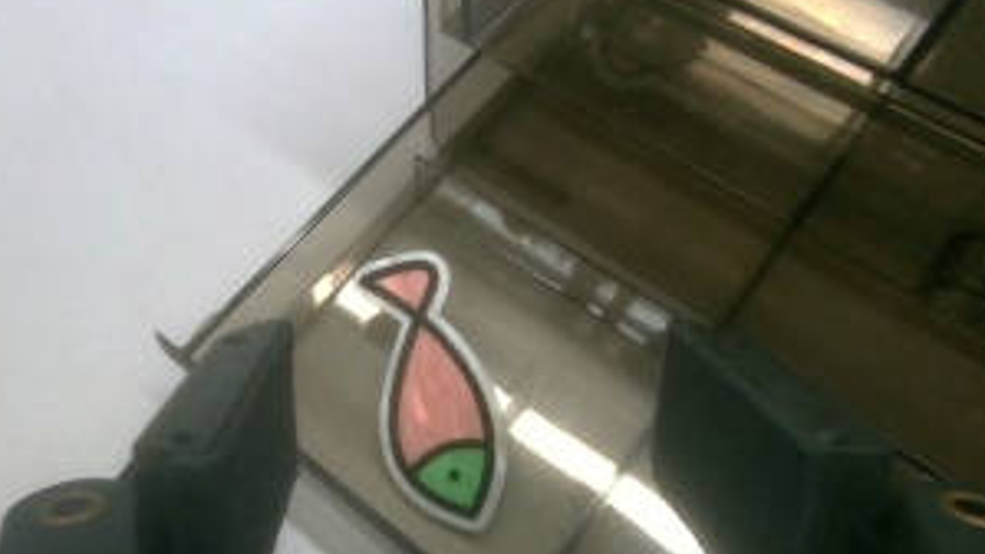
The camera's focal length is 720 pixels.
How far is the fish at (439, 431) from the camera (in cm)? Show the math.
Actual size: about 6.3 cm
Opposite edges: (404, 254), (459, 528)
Size in the image = sqrt((459 - 404)^2 + (528 - 254)^2) = 279 px
Distance from the camera = focal length * actual size / size in the image = 720 * 6.3 / 279 = 16.3 cm
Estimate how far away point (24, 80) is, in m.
0.200
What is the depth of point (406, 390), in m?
0.154
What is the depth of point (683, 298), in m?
0.160
